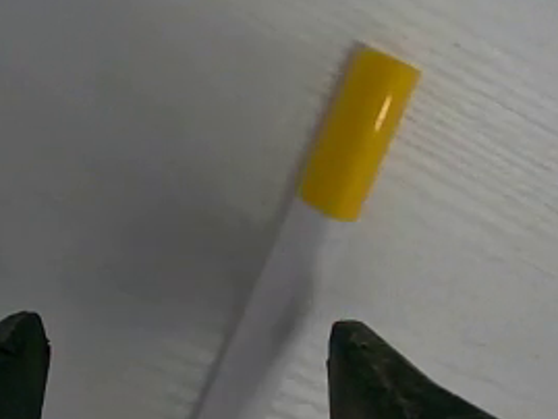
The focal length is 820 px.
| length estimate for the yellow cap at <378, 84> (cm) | 3 |
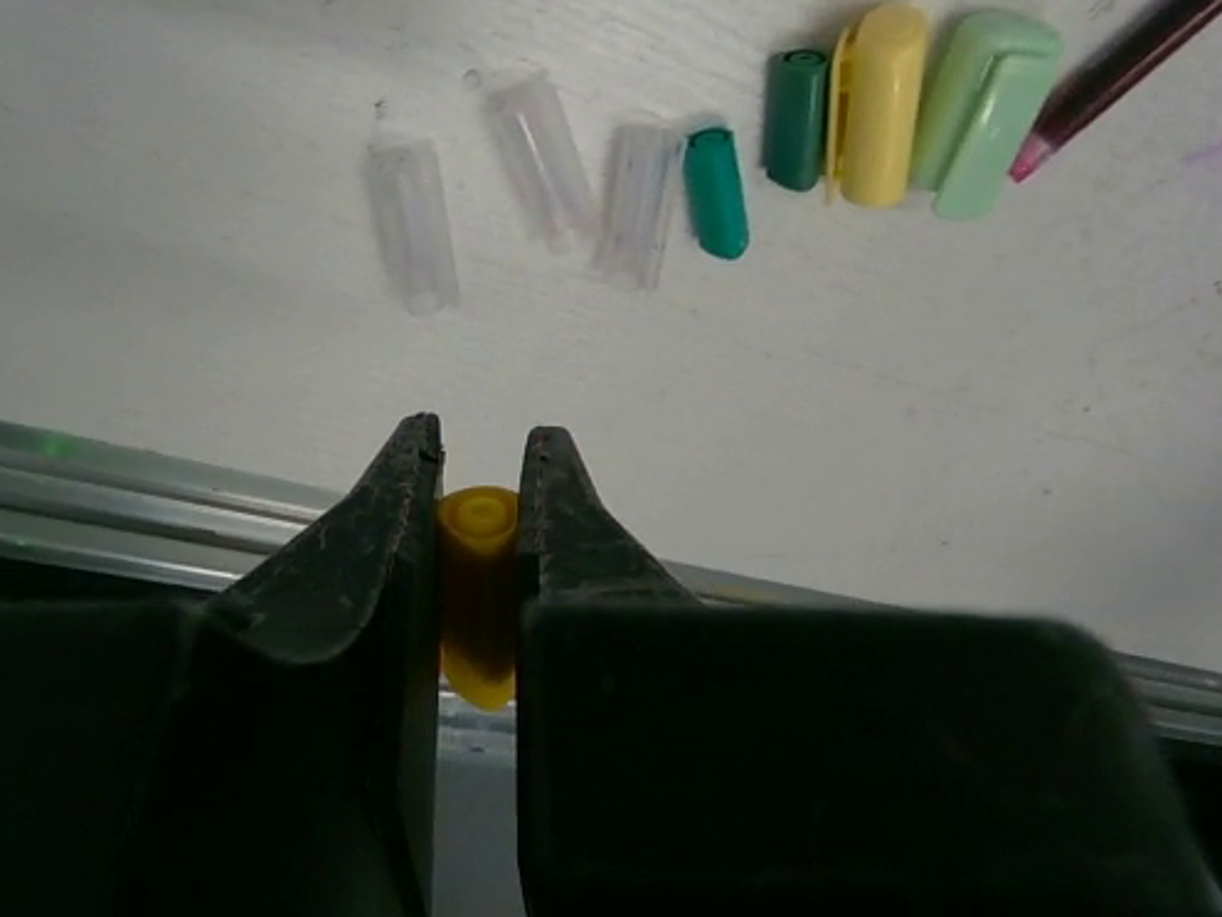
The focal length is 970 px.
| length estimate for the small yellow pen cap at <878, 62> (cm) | 4 |
